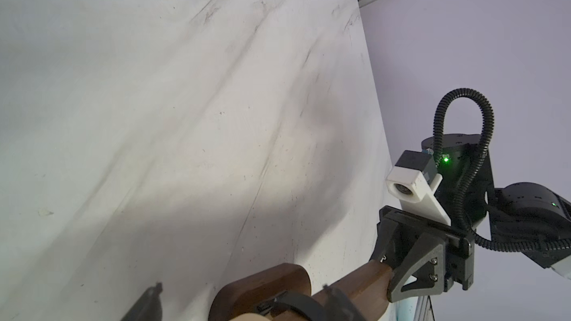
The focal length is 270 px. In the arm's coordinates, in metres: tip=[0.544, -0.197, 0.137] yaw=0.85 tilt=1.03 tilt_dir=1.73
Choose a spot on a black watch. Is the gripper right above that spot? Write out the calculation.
Black watch: pixel (289, 300)
Spot straight below the gripper: (116, 267)
Offset right in the picture ≈ 0.093 m
Offset up in the picture ≈ -0.024 m
Picture right, in the arm's axes = (cos(yaw), sin(yaw)) = (cos(0.85), sin(0.85)) = (0.660, 0.751)
Picture up, in the arm's axes = (-sin(yaw), cos(yaw)) = (-0.751, 0.660)
Move = offset right × picture right + offset up × picture up = 0.093 × (0.660, 0.751) + (-0.024) × (-0.751, 0.660) = (0.079, 0.054) m
New position = tip + move = (0.544, -0.197) + (0.079, 0.054) = (0.623, -0.143) m
Length of the move = √(0.079² + 0.054²) = 0.096 m
Lined up (within 0.02 m)? 0.096 ≥ 0.02, so no
